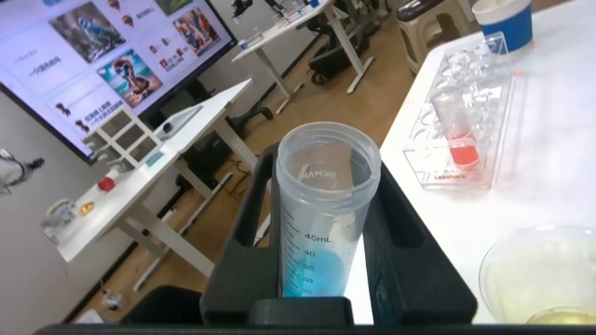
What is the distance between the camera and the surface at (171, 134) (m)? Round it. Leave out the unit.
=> 1.7
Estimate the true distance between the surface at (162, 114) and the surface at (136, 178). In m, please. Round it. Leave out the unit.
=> 1.6
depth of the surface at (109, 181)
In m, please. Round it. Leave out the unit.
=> 1.6
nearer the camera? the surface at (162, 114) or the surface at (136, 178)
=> surface at (136, 178)
